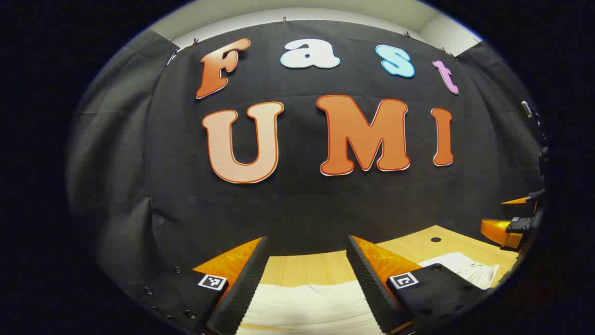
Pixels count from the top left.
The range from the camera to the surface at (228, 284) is 6.2 cm.
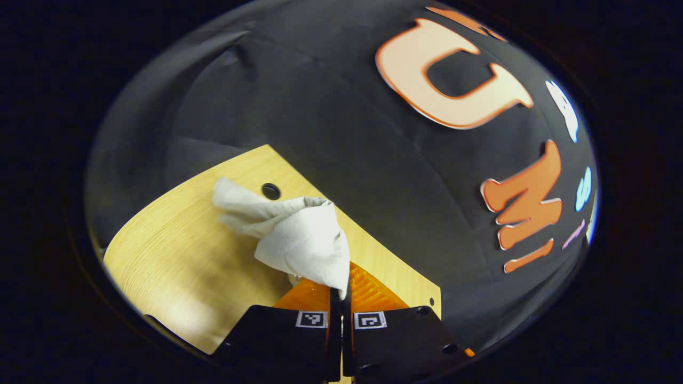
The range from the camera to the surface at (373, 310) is 7.1 cm.
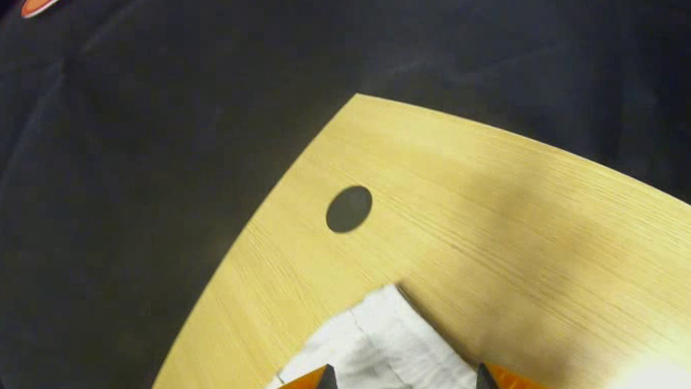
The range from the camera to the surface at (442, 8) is 35.9 cm.
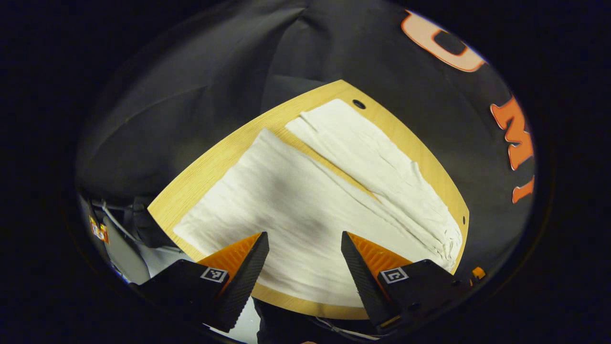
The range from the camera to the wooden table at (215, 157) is 23.2 cm.
